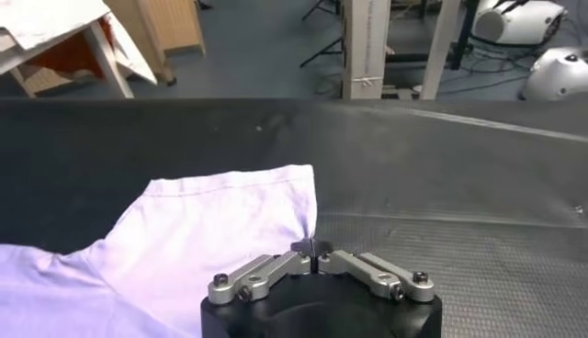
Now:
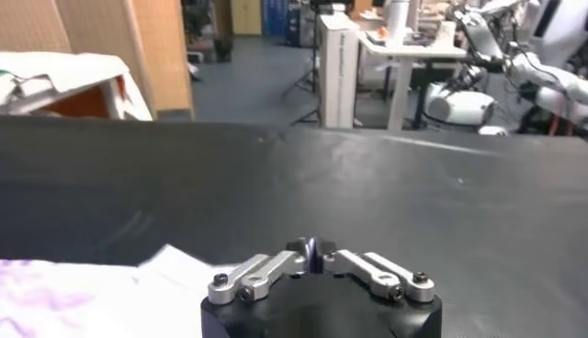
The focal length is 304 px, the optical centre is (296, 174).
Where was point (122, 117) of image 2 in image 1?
[115, 70]
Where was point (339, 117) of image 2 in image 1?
[369, 53]
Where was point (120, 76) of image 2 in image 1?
[103, 18]
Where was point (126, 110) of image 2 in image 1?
[118, 61]
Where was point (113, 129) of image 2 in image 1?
[64, 115]
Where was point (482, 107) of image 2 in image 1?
[547, 21]
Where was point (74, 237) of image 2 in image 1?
out of view
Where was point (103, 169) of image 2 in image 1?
[36, 193]
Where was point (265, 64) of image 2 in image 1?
out of view
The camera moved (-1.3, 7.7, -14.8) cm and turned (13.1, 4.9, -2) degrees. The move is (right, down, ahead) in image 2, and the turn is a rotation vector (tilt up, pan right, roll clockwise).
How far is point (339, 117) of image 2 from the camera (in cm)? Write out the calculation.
In image 1: (369, 53)
Lens distortion: small
Corrected for the turn = (369, 53) rotated by (-13.1, -4.9, 2) degrees = (341, 131)
Disparity in y = 131 - 117 = 14 px
Pixels from centre = 131 - 174 = -43 px
Depth = (focal length * move down - pixels from centre * move ahead) / disparity = (304 * 7.7 - (-43) * (-14.8)) / 14 = (2340.8 - 636.4) / 14 = 1704.4 / 14 = 121.7 cm
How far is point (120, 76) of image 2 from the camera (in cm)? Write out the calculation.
In image 1: (103, 18)
Lens distortion: small
Corrected for the turn = (103, 18) rotated by (-13.1, -4.9, 2) degrees = (88, 85)
Disparity in x = 88 - 120 = -32 px
Pixels from centre = 88 - 296 = -208 px
Depth = (focal length * move right - pixels from centre * move ahead) / disparity = (304 * (-1.3) - (-208) * (-14.8)) / (-32) = (-395.2 - 3078.4) / (-32) = -3473.6 / (-32) = 108.5 cm
